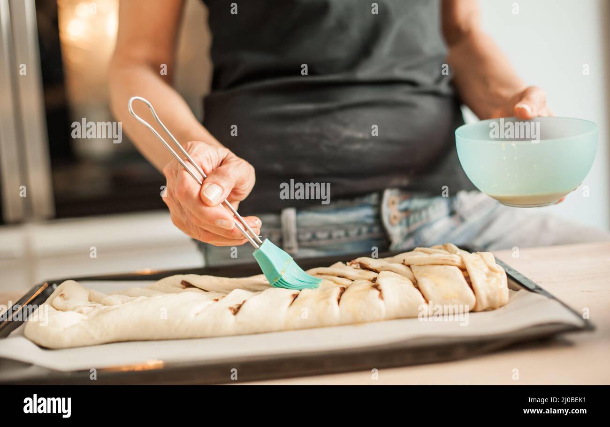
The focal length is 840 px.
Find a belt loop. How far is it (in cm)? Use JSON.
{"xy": [289, 230], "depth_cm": 85.7}
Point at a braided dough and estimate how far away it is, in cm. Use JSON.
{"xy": [270, 302], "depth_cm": 66.9}
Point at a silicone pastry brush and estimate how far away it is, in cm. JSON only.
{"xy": [262, 250], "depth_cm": 69.6}
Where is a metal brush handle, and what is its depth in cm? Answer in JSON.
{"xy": [225, 202], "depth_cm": 71.4}
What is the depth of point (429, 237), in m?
0.88
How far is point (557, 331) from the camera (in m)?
0.62
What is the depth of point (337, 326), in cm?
65.1
